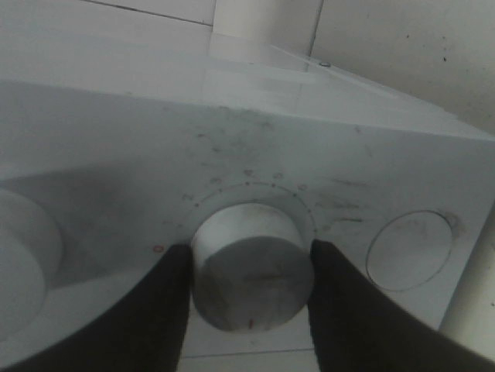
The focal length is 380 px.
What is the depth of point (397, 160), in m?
0.129
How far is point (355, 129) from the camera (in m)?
0.121
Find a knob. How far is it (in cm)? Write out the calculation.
Pixel: (252, 271)
Endpoints: (252, 202), (252, 330)
Size in the image = 330 - 202 = 128 px
Physical size: about 3.8 cm
Depth = focal length * physical size / size in the image = 380 * 3.8 / 128 = 11.3 cm
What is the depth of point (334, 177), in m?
0.125
